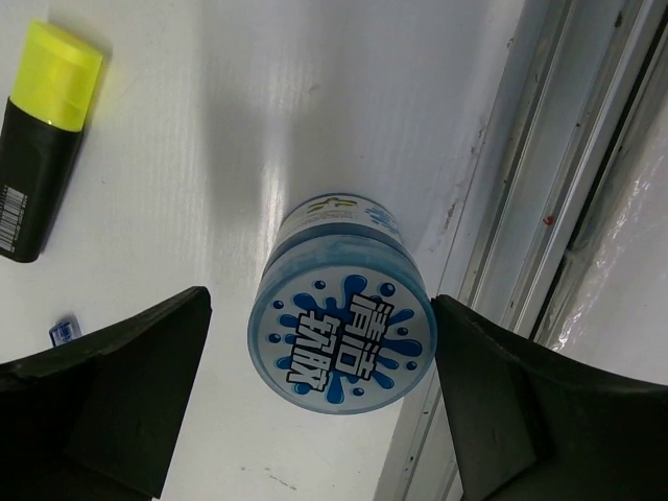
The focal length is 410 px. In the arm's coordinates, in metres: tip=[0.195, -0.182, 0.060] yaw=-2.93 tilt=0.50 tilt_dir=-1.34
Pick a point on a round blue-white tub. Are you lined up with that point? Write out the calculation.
Round blue-white tub: pixel (343, 334)
Where the gripper would land: (317, 300)
Offset right in the image ≈ 0.010 m
Offset up in the image ≈ -0.003 m
Image right, in the arm's axes = (cos(yaw), sin(yaw)) = (cos(-2.93), sin(-2.93)) = (-0.978, -0.210)
Image up, in the arm's axes = (-sin(yaw), cos(yaw)) = (0.210, -0.978)
Move = offset right × image right + offset up × image up = 0.010 × (-0.978, -0.210) + (-0.003) × (0.210, -0.978) = (-0.010, 0.001) m
New position = tip + move = (0.195, -0.182) + (-0.010, 0.001) = (0.185, -0.181) m
Length of the move = √((-0.010)² + 0.001²) = 0.010 m
Lined up (within 0.02 m)? 0.010 < 0.02, so yes
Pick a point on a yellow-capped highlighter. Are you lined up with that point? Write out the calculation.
Yellow-capped highlighter: pixel (42, 188)
Where the gripper would land: (317, 300)
Offset right in the image ≈ -0.120 m
Offset up in the image ≈ 0.033 m
Image right, in the arm's axes = (cos(yaw), sin(yaw)) = (cos(-2.93), sin(-2.93)) = (-0.978, -0.210)
Image up, in the arm's axes = (-sin(yaw), cos(yaw)) = (0.210, -0.978)
Move = offset right × image right + offset up × image up = -0.120 × (-0.978, -0.210) + 0.033 × (0.210, -0.978) = (0.124, -0.007) m
New position = tip + move = (0.195, -0.182) + (0.124, -0.007) = (0.319, -0.189) m
Length of the move = √(0.124² + (-0.007)²) = 0.124 m
Lined up (within 0.02 m)? 0.124 ≥ 0.02, so no
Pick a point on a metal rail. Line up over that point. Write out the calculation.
Metal rail: pixel (543, 209)
Where the gripper would land: (317, 300)
Offset right in the image ≈ 0.106 m
Offset up in the image ≈ 0.018 m
Image right, in the arm's axes = (cos(yaw), sin(yaw)) = (cos(-2.93), sin(-2.93)) = (-0.978, -0.210)
Image up, in the arm's axes = (-sin(yaw), cos(yaw)) = (0.210, -0.978)
Move = offset right × image right + offset up × image up = 0.106 × (-0.978, -0.210) + 0.018 × (0.210, -0.978) = (-0.100, -0.040) m
New position = tip + move = (0.195, -0.182) + (-0.100, -0.040) = (0.095, -0.222) m
Length of the move = √((-0.100)² + (-0.040)²) = 0.108 m
Lined up before the move (within 0.02 m)? 0.108 ≥ 0.02, so no
